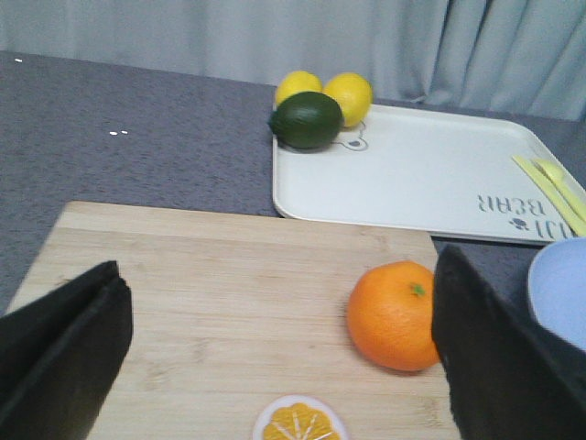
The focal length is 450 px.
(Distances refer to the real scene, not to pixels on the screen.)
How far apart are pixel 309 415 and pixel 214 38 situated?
0.520m

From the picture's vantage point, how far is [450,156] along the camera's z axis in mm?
584

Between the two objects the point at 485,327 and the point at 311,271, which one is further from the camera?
the point at 311,271

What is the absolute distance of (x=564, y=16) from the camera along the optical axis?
25.05 inches

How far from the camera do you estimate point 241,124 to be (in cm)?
57.1

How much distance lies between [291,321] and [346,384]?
5.8cm

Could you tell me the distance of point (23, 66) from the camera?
0.602 meters

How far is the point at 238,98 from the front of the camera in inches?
24.66

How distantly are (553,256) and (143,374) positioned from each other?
0.369 m

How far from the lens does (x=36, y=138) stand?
48.0 centimetres

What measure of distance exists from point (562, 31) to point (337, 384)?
621mm

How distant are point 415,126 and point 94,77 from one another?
44.4 centimetres

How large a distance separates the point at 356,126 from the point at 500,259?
0.259 metres

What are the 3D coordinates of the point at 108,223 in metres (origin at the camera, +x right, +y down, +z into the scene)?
(-0.154, 0.020, 0.375)

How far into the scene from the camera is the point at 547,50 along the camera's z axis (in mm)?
669

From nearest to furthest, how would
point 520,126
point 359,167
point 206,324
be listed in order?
1. point 206,324
2. point 359,167
3. point 520,126

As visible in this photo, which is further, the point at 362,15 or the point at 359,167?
the point at 362,15

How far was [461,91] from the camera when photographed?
0.703 metres

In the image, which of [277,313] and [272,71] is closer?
[277,313]

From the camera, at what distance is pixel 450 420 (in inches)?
11.42

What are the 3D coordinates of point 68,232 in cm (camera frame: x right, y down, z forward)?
(-18.0, 2.6, 36.1)

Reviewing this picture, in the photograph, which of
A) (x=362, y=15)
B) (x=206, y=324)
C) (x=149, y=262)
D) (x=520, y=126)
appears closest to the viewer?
(x=206, y=324)

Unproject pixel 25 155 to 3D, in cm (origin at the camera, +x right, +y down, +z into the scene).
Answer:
(-27.0, -4.4, 45.6)
